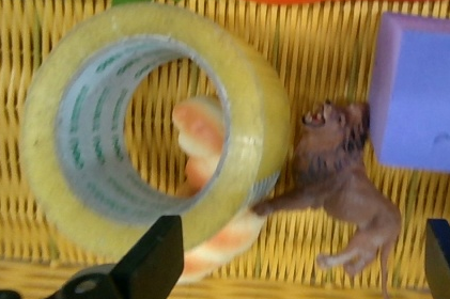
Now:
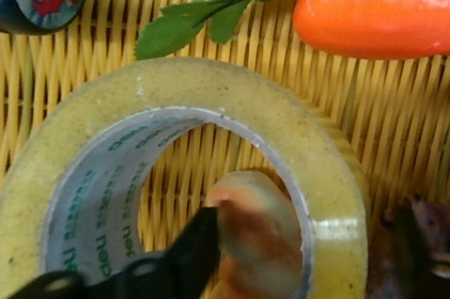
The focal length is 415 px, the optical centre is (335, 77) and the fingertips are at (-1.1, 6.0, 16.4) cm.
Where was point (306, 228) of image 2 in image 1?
[225, 108]
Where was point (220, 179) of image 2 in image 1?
[182, 102]
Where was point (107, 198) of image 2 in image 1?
[99, 110]
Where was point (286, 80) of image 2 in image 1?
[228, 26]
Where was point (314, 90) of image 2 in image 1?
[249, 33]
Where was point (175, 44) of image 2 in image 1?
out of view
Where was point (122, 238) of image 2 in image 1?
[112, 143]
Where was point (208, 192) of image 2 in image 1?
[173, 111]
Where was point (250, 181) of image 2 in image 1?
[203, 100]
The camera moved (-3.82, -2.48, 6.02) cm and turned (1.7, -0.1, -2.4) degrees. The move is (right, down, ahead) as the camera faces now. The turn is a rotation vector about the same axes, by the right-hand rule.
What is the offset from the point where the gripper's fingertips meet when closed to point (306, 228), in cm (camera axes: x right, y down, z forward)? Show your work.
In image 1: (225, 108)
Lens distortion: small
Corrected for the turn = (225, 108) rotated by (-1.7, 0.1, 2.4) degrees = (224, 116)
Disparity in y = 116 - 228 = -112 px
Pixels from centre = 116 - 77 = 39 px
Depth = (focal length * move down - pixels from centre * move ahead) / disparity = (415 * (-2.48) - 39 * 6.02) / (-112) = (-1029.2 - 234.78) / (-112) = -1263.98 / (-112) = 11.3 cm
Right of the camera = (x - centre x) * depth / focal length = (306 - 335) * 11.3 / 415 = -0.8 cm
Down from the camera = (y - centre y) * depth / focal length = (228 - 77) * 11.3 / 415 = 4.1 cm
From the fingertips = (right, down, depth) - fingertips = (-0.8, 4.1, 11.3) - (-1.1, 6.0, 16.4) = (0.3, -1.9, -5.1) cm
Would the fingertips close on that exact spot? no
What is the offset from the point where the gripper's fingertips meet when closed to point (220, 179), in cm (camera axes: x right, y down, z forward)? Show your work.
In image 1: (182, 102)
Lens distortion: small
Corrected for the turn = (182, 102) rotated by (-1.7, 0.1, 2.4) degrees = (181, 108)
Disparity in y = 108 - 179 = -71 px
Pixels from centre = 108 - 77 = 31 px
Depth = (focal length * move down - pixels from centre * move ahead) / disparity = (415 * (-2.48) - 31 * 6.02) / (-71) = (-1029.2 - 186.62) / (-71) = -1215.82 / (-71) = 17.1 cm
Right of the camera = (x - centre x) * depth / focal length = (220 - 335) * 17.1 / 415 = -4.7 cm
Down from the camera = (y - centre y) * depth / focal length = (179 - 77) * 17.1 / 415 = 4.2 cm
From the fingertips = (right, down, depth) - fingertips = (-4.7, 4.2, 17.1) - (-1.1, 6.0, 16.4) = (-3.6, -1.8, 0.7) cm
Would the fingertips close on that exact spot? maybe
